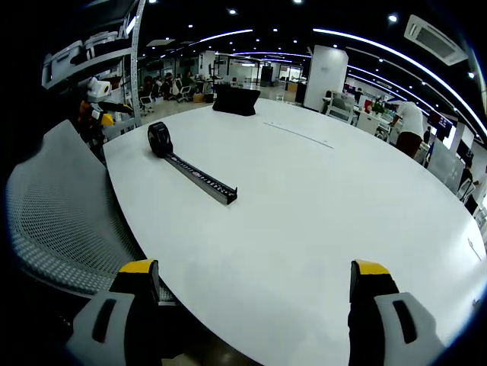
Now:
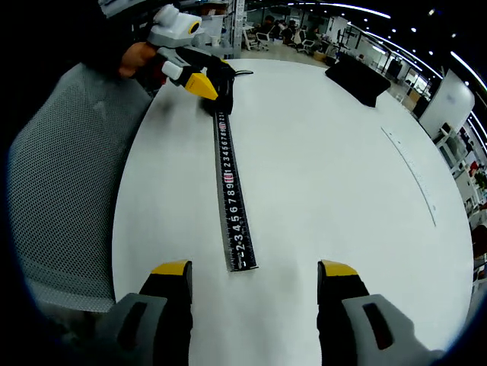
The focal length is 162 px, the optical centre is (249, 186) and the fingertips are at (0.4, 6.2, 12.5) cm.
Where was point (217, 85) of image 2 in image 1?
[160, 137]
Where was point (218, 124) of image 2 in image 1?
[171, 160]
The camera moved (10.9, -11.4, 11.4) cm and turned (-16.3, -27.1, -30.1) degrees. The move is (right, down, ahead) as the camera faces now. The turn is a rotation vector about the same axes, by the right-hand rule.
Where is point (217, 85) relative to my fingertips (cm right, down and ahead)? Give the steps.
Match in image 1: (160, 137)
Lens distortion: too large to triangulate
Estimated depth ≈ 22.2 cm
Right of the camera ≈ -5.3 cm
Down from the camera ≈ -16.4 cm
Offset = (right, down, depth) − fingertips = (-5.3, -16.4, 22.2) − (0.4, 6.2, 12.5) = (-5.7, -22.6, 9.7) cm
Is that point where the fingertips would close? no
